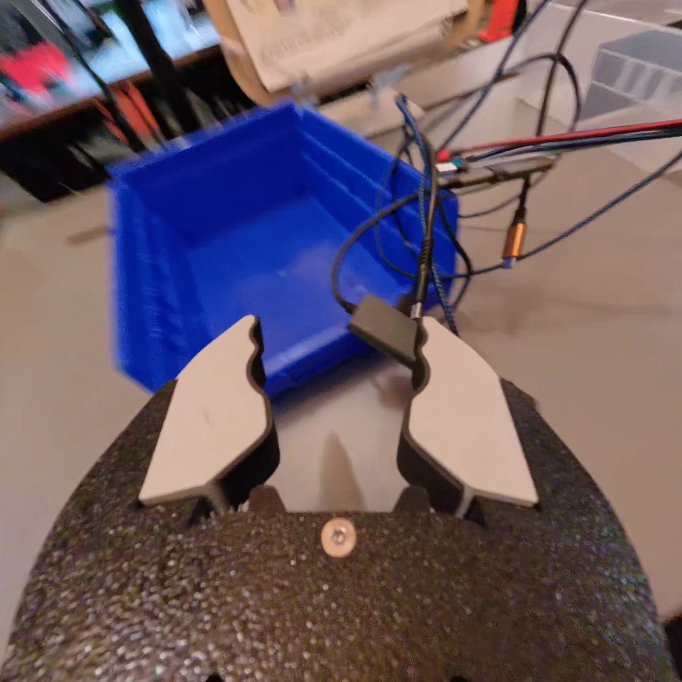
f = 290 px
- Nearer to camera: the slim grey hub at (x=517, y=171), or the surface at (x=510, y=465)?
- The surface at (x=510, y=465).
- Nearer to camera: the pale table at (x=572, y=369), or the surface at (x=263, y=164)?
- The pale table at (x=572, y=369).
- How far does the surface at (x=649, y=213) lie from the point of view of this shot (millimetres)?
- 271 millimetres.
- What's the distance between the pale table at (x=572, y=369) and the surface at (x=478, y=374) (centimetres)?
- 16.9 centimetres.
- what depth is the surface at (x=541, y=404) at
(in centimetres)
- 19.7 centimetres.
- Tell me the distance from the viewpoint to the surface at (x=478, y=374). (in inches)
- 3.6 inches.
